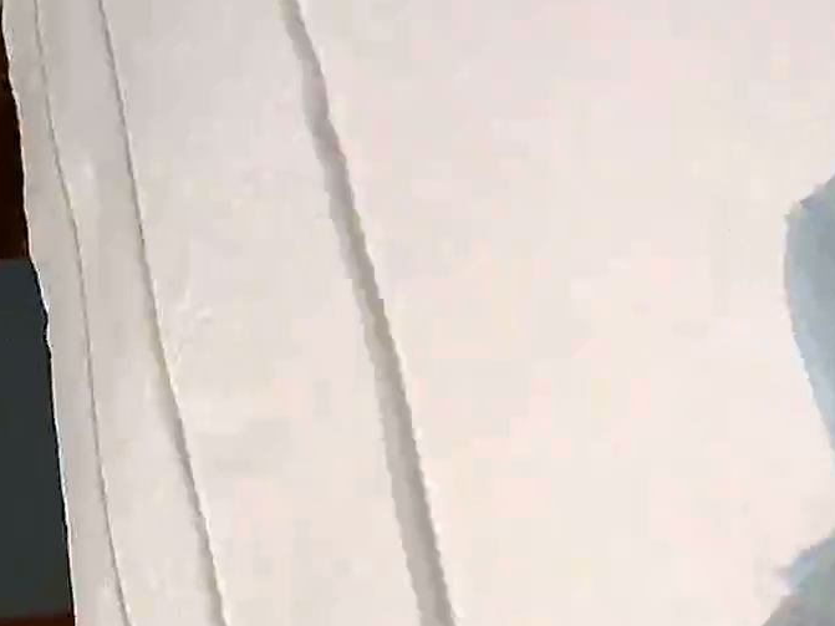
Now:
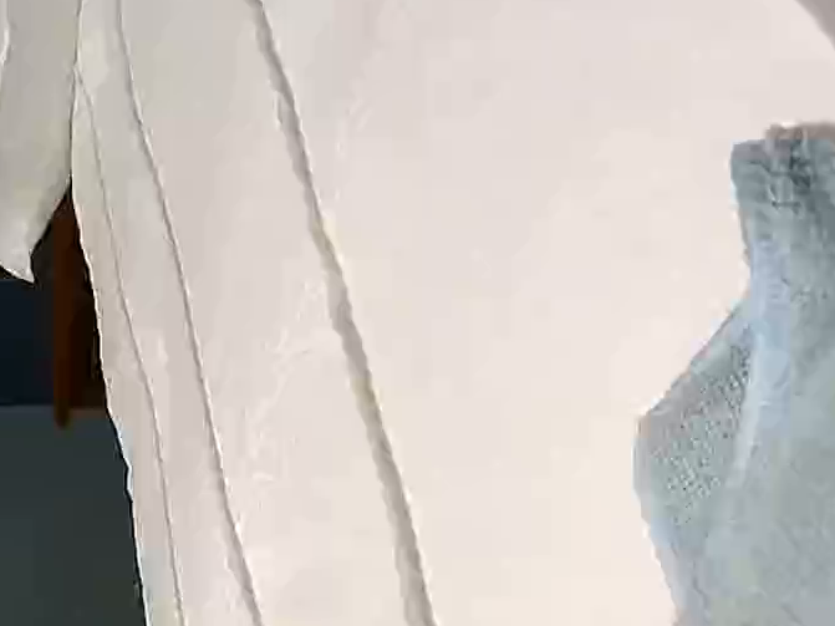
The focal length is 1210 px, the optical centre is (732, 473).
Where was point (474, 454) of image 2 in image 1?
[501, 276]
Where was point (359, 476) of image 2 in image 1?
[332, 309]
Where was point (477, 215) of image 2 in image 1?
out of view
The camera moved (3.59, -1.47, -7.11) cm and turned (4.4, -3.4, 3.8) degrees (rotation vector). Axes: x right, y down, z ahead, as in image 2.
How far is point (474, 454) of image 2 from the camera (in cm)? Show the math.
Match in image 1: (501, 276)
Lens distortion: small
Corrected for the turn = (501, 276) rotated by (-4.4, 3.4, -3.8) degrees = (567, 385)
Disparity in x = 567 − 474 = 93 px
Pixels from centre = 567 − 732 = -165 px
Depth = (focal length × move right − pixels from centre × move ahead) / disparity = (1210 × 3.59 − (-165) × (-7.11)) / 93 = (4343.9 − 1173.15) / 93 = 3170.75 / 93 = 34.1 cm
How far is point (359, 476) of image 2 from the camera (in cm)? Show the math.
Match in image 1: (332, 309)
Lens distortion: small
Corrected for the turn = (332, 309) rotated by (-4.4, 3.4, -3.8) degrees = (406, 429)
Disparity in x = 406 − 359 = 47 px
Pixels from centre = 406 − 732 = -326 px
Depth = (focal length × move right − pixels from centre × move ahead) / disparity = (1210 × 3.59 − (-326) × (-7.11)) / 47 = (4343.9 − 2317.86) / 47 = 2026.04 / 47 = 43.1 cm
